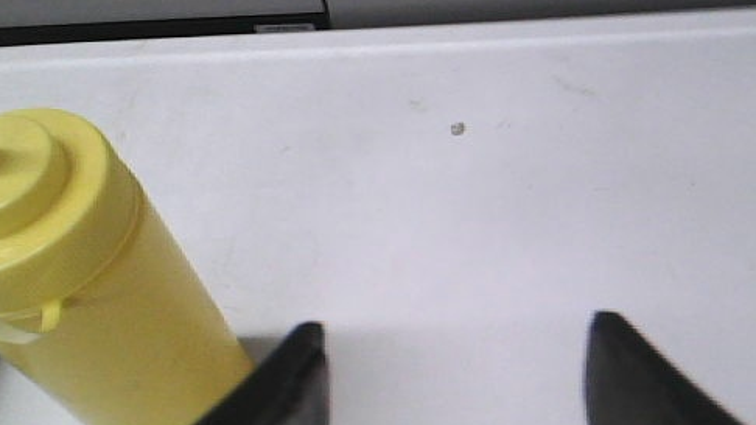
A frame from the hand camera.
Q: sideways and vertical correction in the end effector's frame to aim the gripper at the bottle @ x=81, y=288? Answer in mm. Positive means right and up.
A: -106, -35
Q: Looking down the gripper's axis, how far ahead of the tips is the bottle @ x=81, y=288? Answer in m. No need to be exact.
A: 0.09
